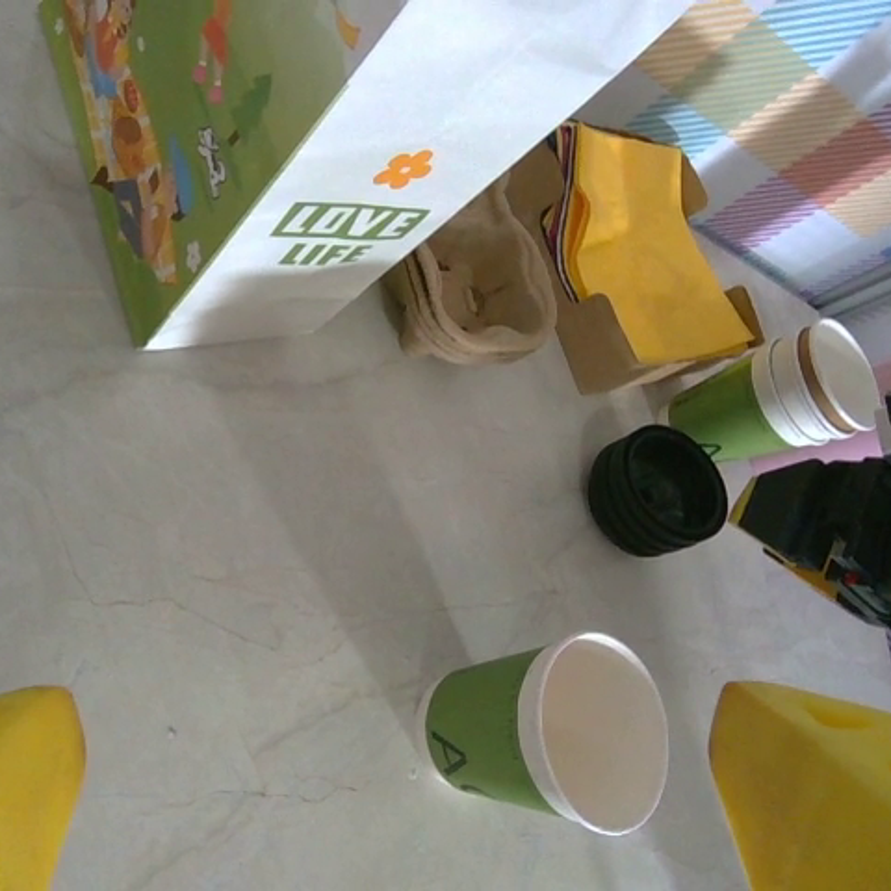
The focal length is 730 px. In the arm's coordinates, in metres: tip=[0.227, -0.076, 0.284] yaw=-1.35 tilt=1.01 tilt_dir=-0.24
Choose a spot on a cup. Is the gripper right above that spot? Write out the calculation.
Cup: at (587, 741)
Where the gripper would land: (14, 754)
Gap right in the picture ≈ 0.261 m
Gap up in the picture ≈ 0.005 m
Picture right, in the arm's axes = (cos(yaw), sin(yaw)) = (cos(-1.35), sin(-1.35)) = (0.219, -0.976)
Picture up, in the arm's axes = (-sin(yaw), cos(yaw)) = (0.976, 0.219)
Move = gap right × picture right + gap up × picture up = 0.261 × (0.219, -0.976) + 0.005 × (0.976, 0.219) = (0.062, -0.254) m
Goal = tip + move = (0.227, -0.076) + (0.062, -0.254) = (0.289, -0.330) m
Distance to move = √(0.062² + (-0.254)²) = 0.261 m
Lined up (within 0.02 m)? 0.261 ≥ 0.02, so no
